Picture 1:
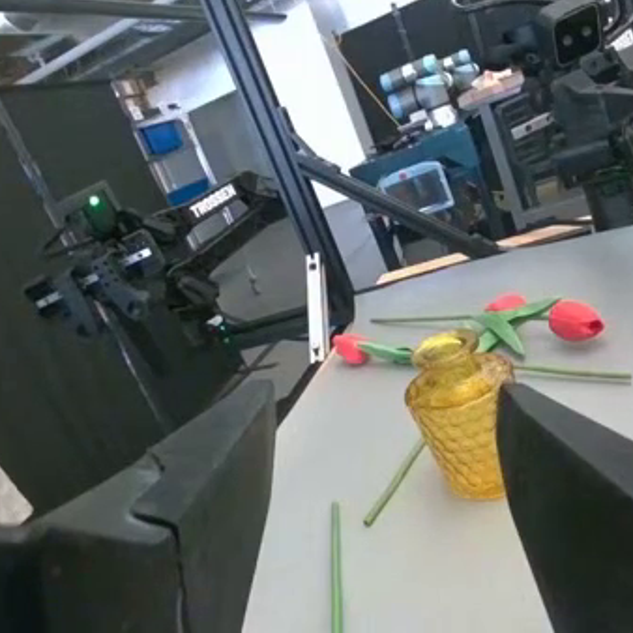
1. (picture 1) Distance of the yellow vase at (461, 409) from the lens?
36.4cm
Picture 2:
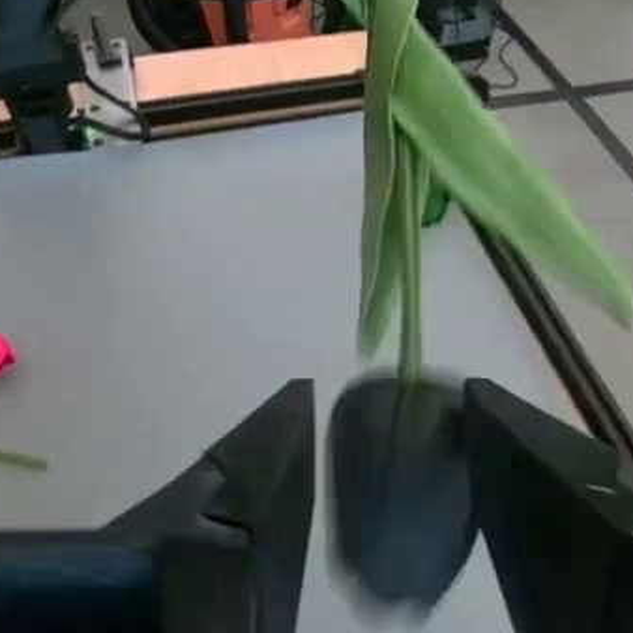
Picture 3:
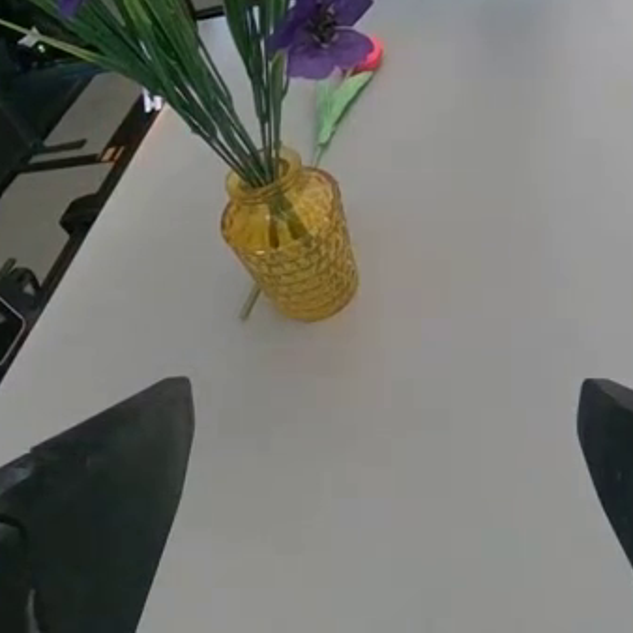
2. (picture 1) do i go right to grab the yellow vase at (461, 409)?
yes
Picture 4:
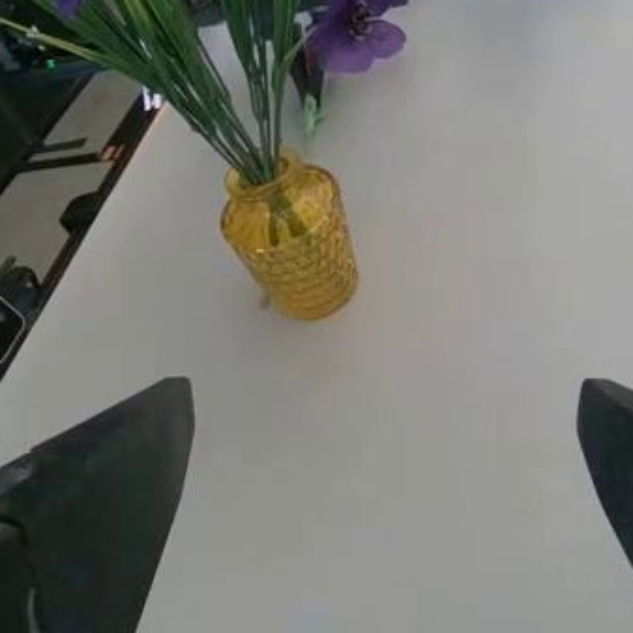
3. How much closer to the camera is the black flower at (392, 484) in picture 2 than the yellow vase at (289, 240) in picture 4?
20.8cm
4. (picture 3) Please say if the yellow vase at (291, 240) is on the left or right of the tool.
left
